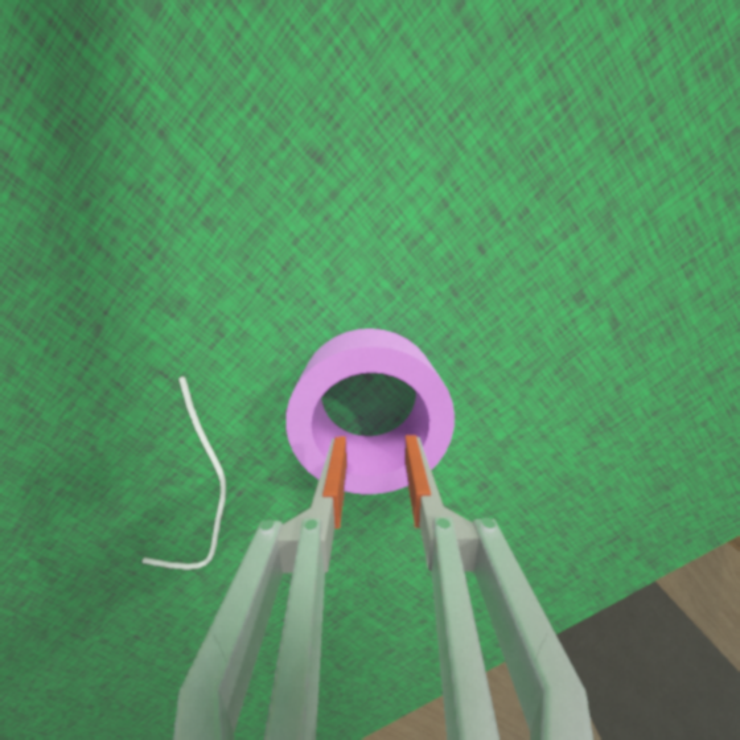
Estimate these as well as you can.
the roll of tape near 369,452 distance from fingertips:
7.0 centimeters
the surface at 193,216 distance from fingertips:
18.4 centimeters
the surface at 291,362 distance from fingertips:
10.2 centimeters
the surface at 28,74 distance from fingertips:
27.9 centimeters
